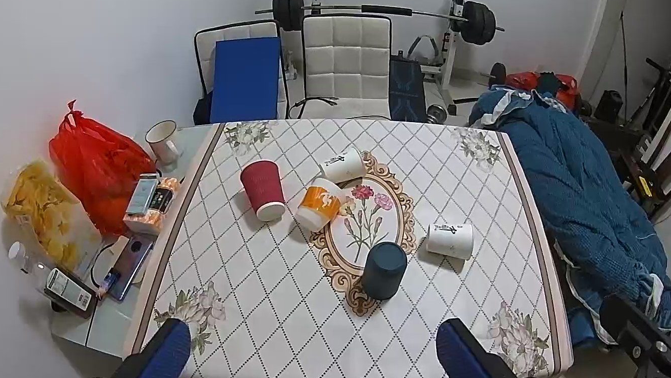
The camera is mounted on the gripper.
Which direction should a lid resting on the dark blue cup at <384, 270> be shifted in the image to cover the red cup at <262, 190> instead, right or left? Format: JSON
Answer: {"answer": "left"}
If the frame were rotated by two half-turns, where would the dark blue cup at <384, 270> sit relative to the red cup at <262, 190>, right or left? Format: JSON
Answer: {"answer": "right"}
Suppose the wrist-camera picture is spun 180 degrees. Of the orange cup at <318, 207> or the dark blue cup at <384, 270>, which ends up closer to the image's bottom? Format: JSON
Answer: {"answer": "the orange cup"}
